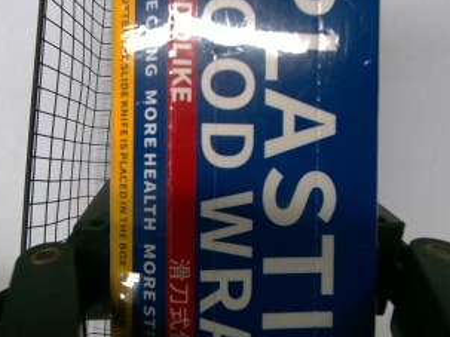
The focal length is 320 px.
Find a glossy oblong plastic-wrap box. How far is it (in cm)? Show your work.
Pixel: (244, 196)
Edges: (112, 170), (375, 170)
Apparent size = 375 − 112 = 263 px
Real size ≈ 5.3 cm
Depth = focal length × real size ÷ apparent size = 320 × 5.3 ÷ 263 = 6.4 cm
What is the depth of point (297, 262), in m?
0.066
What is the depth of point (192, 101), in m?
0.064
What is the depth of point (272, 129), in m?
0.064
